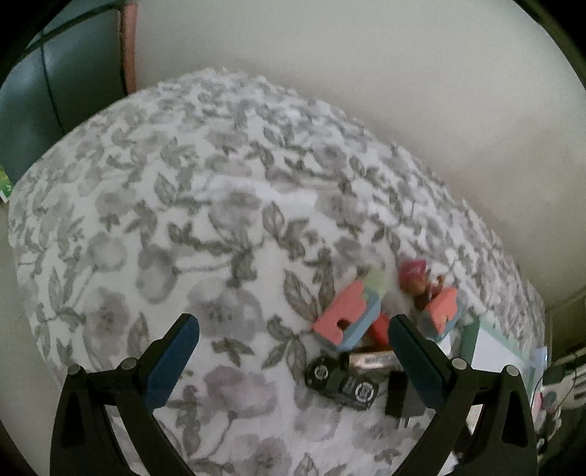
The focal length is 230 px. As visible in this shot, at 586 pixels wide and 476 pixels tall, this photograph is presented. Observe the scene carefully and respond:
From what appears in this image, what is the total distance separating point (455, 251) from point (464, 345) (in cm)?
15.5

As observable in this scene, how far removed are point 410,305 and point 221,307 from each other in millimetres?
212

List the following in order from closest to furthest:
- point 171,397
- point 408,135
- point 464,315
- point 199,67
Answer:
point 171,397
point 464,315
point 408,135
point 199,67

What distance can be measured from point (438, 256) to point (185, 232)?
342 mm

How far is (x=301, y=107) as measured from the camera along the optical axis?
40.9 centimetres

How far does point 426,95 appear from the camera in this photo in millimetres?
329

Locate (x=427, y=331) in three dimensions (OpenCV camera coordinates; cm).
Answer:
(14.0, 8.3, 19.2)

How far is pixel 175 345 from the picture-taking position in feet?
0.266

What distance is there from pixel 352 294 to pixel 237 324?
11.4cm

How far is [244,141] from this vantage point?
0.316 m

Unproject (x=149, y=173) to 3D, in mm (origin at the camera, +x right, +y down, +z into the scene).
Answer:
(-196, -109, 252)

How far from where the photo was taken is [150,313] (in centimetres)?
17.8

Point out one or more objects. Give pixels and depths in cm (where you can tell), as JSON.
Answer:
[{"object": "floral bedspread", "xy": [220, 205], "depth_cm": 24.9}, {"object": "pink post", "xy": [128, 44]}, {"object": "black plug adapter", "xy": [401, 399], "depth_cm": 16.3}, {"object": "black toy car", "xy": [341, 381], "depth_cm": 16.5}]

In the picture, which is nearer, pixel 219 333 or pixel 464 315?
pixel 219 333

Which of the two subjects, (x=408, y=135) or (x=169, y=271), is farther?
(x=408, y=135)

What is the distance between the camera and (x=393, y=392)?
179 mm

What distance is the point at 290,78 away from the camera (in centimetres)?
46.6

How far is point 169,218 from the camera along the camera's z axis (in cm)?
22.7
